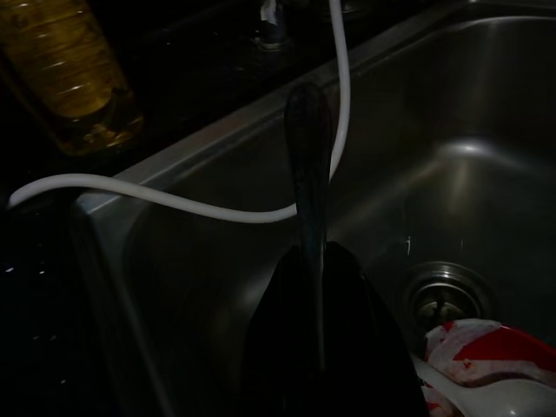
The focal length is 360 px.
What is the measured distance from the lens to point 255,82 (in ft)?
1.160

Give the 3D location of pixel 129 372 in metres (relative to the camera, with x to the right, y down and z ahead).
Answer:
(-0.080, 0.087, 0.185)

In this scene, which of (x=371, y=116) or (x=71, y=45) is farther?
(x=371, y=116)

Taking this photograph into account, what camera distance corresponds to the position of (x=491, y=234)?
438mm

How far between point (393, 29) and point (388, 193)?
0.671 feet

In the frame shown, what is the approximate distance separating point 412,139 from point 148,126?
346 mm

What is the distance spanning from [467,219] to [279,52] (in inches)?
12.34

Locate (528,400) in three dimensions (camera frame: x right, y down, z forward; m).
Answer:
(0.169, 0.133, 0.242)

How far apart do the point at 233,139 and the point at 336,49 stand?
0.462 feet

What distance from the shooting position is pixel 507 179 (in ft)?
1.570

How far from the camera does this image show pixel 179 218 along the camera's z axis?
1.010ft

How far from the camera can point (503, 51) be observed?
0.426m

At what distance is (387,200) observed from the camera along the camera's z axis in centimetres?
48.6

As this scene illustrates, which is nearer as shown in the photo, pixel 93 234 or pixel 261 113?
pixel 93 234

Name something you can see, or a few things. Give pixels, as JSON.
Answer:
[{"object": "spoon", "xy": [306, 165]}]

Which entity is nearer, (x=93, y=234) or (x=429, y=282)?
(x=93, y=234)

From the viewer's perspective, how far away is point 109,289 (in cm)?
23.4

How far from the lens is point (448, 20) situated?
430 mm
